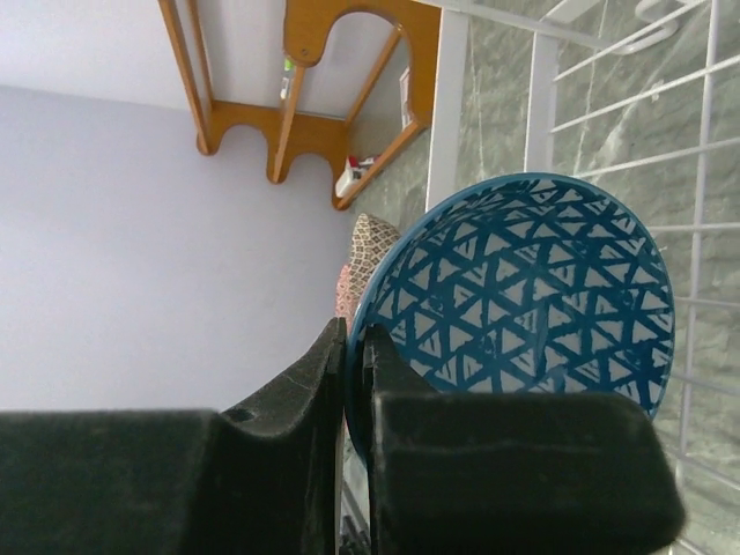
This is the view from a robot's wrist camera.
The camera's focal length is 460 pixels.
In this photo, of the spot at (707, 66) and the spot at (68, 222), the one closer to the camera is the spot at (707, 66).
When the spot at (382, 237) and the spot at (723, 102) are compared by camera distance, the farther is the spot at (382, 237).
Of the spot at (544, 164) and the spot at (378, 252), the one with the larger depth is the spot at (378, 252).
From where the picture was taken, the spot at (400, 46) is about 634 mm away.
